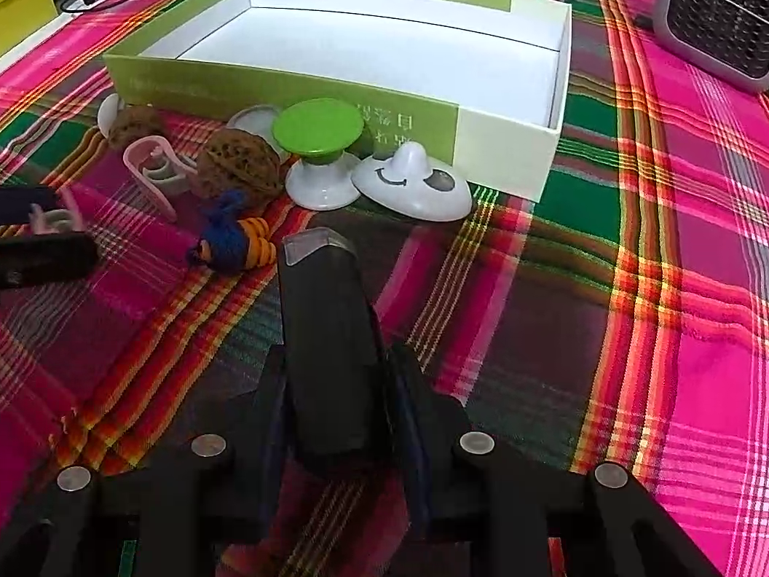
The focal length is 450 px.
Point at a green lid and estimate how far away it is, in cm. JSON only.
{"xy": [316, 127], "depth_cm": 15.9}
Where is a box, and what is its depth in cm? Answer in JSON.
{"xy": [462, 68], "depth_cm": 23.1}
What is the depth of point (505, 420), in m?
0.115
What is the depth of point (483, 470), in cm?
6.8
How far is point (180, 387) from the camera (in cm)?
13.0
